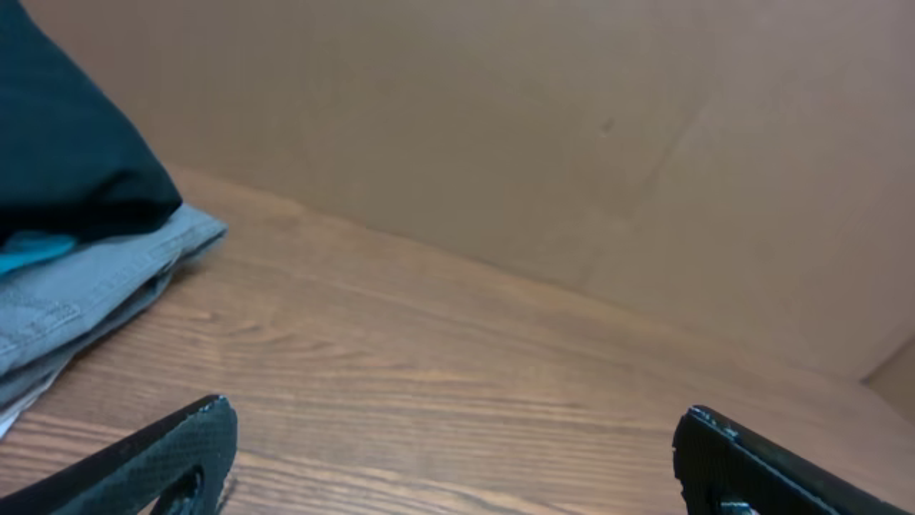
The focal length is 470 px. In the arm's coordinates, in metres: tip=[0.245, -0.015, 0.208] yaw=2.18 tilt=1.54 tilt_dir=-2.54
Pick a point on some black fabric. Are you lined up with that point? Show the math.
Black fabric: at (87, 188)
Going straight down, the gripper lands: below the image
Gap right in the image ≈ -0.192 m
Gap up in the image ≈ 0.186 m
Image right, in the arm's axes = (cos(yaw), sin(yaw)) = (cos(2.18), sin(2.18)) = (-0.572, 0.820)
Image up, in the arm's axes = (-sin(yaw), cos(yaw)) = (-0.820, -0.572)
Move = gap right · image right + gap up · image up = -0.192 · (-0.572, 0.820) + 0.186 · (-0.820, -0.572) = (-0.043, -0.264) m
Goal = tip + move = (0.245, -0.015) + (-0.043, -0.264) = (0.202, -0.279) m
Distance to move = √((-0.043)² + (-0.264)²) = 0.267 m
Lined up (within 0.02 m)? 0.267 ≥ 0.02, so no
